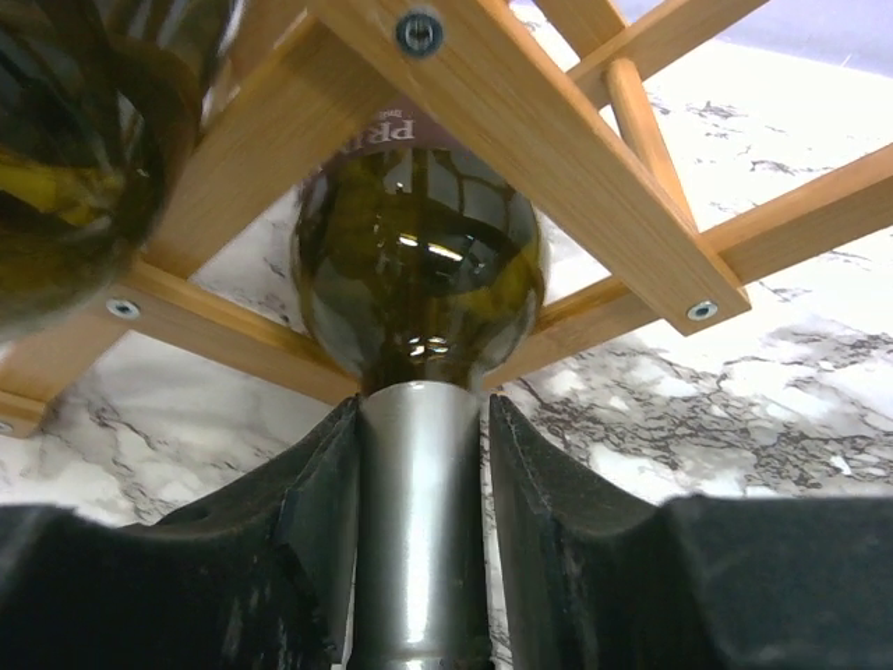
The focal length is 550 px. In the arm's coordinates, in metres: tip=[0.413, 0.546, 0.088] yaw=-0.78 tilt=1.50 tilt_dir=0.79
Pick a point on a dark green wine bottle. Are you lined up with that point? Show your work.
Dark green wine bottle: at (419, 265)
Where the gripper would land, going straight down: (429, 410)
Offset right in the image ≈ -0.002 m
Offset up in the image ≈ 0.016 m
Image right, in the arm's axes = (cos(yaw), sin(yaw)) = (cos(-0.78), sin(-0.78)) = (0.711, -0.703)
Image up, in the arm's axes = (-sin(yaw), cos(yaw)) = (0.703, 0.711)
Move = offset right × image right + offset up × image up = -0.002 × (0.711, -0.703) + 0.016 × (0.703, 0.711) = (0.010, 0.013) m
Goal = tip + move = (0.413, 0.546) + (0.010, 0.013) = (0.423, 0.559) m
Length of the move = √(0.010² + 0.013²) = 0.016 m
Lined up (within 0.02 m)? 0.016 < 0.02, so yes
